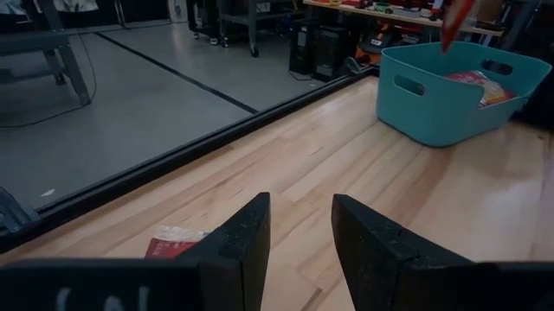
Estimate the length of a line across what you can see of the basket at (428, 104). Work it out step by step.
True size: about 25.8 cm
Opposite edges: (378, 86), (524, 103)
Apparent size = sqrt((524 - 378)^2 + (103 - 86)^2) = 147 px
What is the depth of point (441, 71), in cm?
60.8
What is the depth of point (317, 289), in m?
0.251
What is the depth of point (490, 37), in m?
1.891
